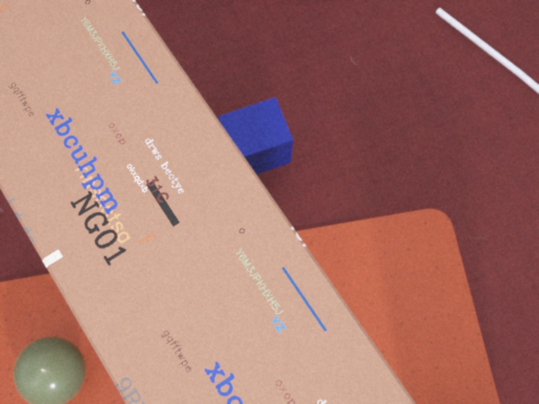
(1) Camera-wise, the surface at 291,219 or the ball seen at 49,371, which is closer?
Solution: ball seen at 49,371
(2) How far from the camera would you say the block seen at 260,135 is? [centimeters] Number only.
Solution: 44.4
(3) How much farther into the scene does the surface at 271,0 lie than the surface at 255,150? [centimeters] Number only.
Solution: 7.7
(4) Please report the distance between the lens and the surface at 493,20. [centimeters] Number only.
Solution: 51.4
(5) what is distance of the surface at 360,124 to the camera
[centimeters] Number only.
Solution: 48.9
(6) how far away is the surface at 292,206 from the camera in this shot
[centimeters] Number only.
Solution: 47.1
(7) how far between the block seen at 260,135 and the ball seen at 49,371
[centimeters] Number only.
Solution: 18.1
